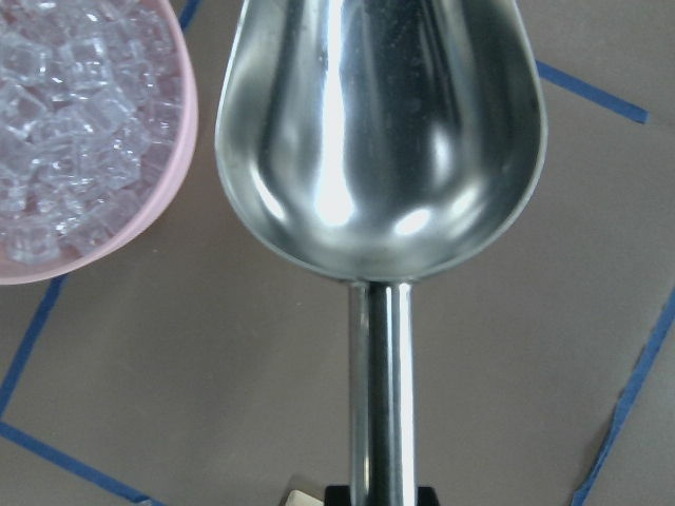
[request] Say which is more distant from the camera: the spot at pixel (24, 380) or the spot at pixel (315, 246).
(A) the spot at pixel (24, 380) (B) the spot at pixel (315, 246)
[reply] A
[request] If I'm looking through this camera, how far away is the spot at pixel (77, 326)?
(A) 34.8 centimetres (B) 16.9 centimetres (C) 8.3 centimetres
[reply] A
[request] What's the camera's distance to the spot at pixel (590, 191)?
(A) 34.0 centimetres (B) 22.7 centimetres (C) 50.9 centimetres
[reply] A
